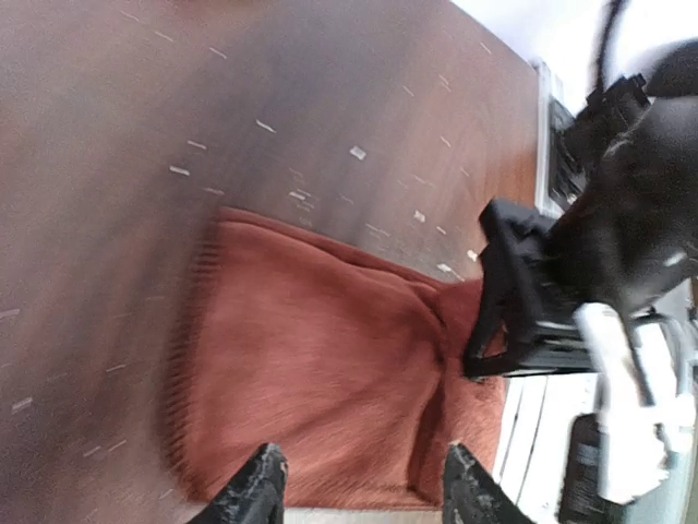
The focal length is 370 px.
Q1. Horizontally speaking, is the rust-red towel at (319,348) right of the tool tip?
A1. no

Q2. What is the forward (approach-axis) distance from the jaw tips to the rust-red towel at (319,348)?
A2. 0.099 meters

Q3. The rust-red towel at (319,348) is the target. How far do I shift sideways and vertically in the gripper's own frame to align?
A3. 0.024 meters left, 0.032 meters down

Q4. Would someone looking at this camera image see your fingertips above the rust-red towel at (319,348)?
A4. no

